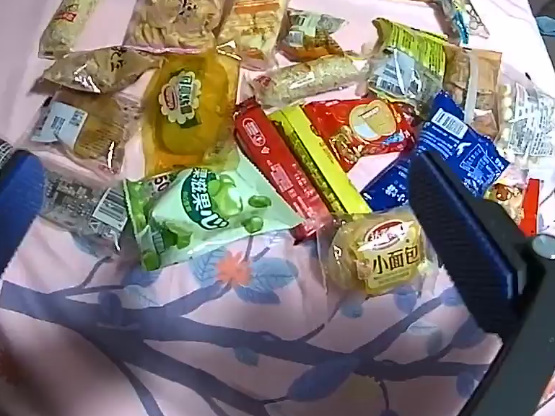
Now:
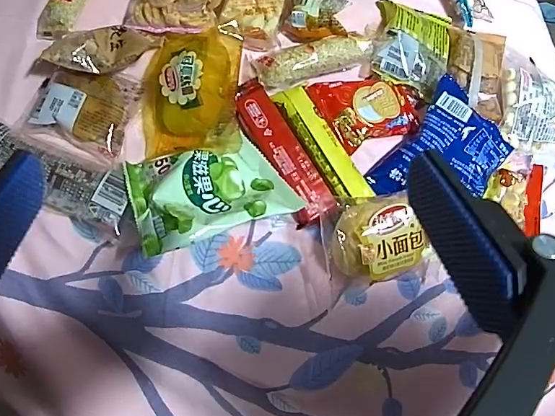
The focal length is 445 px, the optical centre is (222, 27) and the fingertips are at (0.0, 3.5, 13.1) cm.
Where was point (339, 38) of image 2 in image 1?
[336, 57]
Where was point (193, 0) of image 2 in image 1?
[192, 20]
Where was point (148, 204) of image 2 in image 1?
[147, 220]
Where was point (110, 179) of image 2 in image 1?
[111, 195]
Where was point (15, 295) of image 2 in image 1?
[16, 308]
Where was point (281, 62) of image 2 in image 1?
[279, 81]
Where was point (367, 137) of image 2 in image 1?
[364, 154]
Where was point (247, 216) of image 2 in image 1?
[245, 232]
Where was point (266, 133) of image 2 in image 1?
[264, 151]
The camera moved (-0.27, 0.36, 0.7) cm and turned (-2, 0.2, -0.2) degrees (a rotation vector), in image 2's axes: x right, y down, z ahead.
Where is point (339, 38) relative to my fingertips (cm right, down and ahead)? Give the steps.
In image 1: (336, 57)
Lens distortion: small
Corrected for the turn = (336, 57) rotated by (2, -0.2, 0.2) degrees = (334, 42)
Shift in x = 334 - 339 = -5 px, too small to triangulate
Depth by eye: about 35.6 cm
Right of the camera: about 9.6 cm
Down from the camera: about 0.9 cm
Offset = (right, down, depth) - fingertips = (9.6, 0.9, 35.6) - (0.0, 3.5, 13.1) = (9.6, -2.6, 22.5) cm
Would the fingertips close on that exact spot? no
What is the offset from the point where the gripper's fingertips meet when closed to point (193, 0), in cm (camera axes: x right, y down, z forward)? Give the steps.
In image 1: (192, 20)
Lens distortion: small
Corrected for the turn = (192, 20) rotated by (2, -0.2, 0.2) degrees = (190, 4)
Shift in y = 4 - 0 = 4 px, too small to triangulate
Depth by eye: about 36.8 cm
Right of the camera = (x - centre x) * depth / focal length = (193 - 222) * 36.8 / 445 = -2.4 cm
Down from the camera = (y - centre y) * depth / focal length = (0 - 27) * 36.8 / 445 = -2.2 cm
Offset = (right, down, depth) - fingertips = (-2.4, -2.2, 36.8) - (0.0, 3.5, 13.1) = (-2.4, -5.7, 23.7) cm
Would the fingertips close on that exact spot? no
